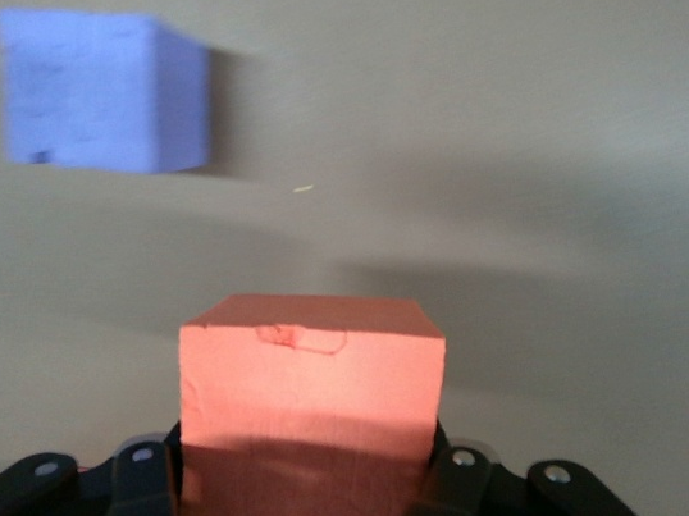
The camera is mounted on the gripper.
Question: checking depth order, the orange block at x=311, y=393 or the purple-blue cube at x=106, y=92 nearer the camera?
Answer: the orange block

